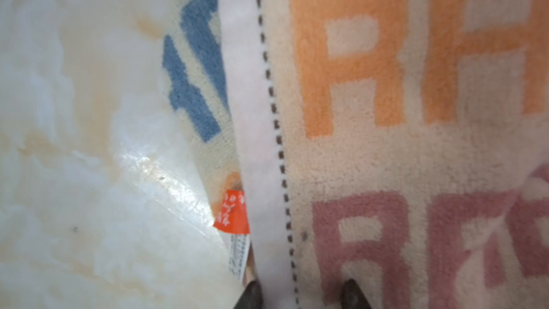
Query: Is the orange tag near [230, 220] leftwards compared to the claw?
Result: yes
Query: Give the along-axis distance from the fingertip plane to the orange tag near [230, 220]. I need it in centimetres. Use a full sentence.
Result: The fingertips would draw even with the orange tag near [230, 220] after a forward move of 1.1 centimetres.
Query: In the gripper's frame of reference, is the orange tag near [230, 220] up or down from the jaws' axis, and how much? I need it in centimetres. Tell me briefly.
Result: You'd move 2.5 centimetres up.
